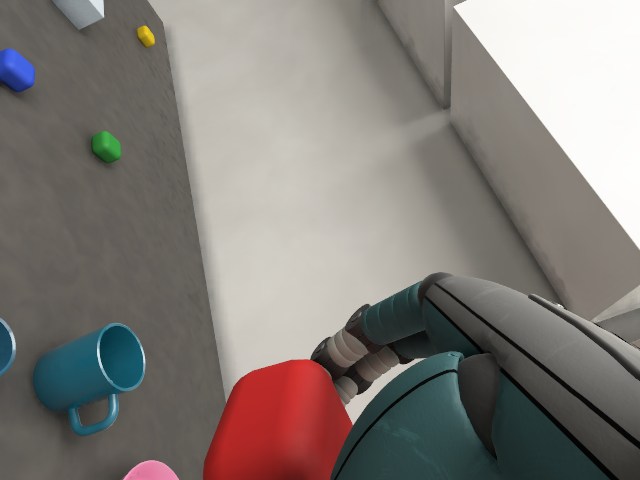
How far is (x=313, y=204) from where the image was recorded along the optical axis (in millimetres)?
1104

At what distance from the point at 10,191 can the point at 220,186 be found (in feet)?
2.21

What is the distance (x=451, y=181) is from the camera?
1.02m

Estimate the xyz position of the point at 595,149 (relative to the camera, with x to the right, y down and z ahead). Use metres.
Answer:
(0.410, -0.135, 0.603)

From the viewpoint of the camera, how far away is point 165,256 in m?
0.92

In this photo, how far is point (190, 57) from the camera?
151.7 centimetres

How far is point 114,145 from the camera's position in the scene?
0.81 metres

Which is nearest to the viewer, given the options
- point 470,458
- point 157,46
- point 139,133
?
point 470,458

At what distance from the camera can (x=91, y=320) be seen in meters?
0.62

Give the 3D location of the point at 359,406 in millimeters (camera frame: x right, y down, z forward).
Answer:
(84, 355, 865)

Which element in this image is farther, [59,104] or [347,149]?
[347,149]

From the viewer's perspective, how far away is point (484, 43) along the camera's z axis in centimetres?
74.0

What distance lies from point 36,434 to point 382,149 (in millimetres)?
946

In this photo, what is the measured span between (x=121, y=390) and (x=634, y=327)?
2.964ft

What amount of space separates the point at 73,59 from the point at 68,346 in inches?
26.22

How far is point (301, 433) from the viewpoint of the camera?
0.12m

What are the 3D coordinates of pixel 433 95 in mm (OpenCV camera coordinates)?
(321, -408, 1145)

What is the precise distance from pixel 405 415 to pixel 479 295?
0.03 meters

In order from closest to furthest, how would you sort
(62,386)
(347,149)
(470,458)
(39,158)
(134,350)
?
(470,458) < (62,386) < (134,350) < (39,158) < (347,149)

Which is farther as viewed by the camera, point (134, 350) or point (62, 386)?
point (134, 350)

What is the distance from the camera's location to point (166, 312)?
2.723ft

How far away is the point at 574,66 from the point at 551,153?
15.6cm

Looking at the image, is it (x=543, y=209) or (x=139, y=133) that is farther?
(x=139, y=133)
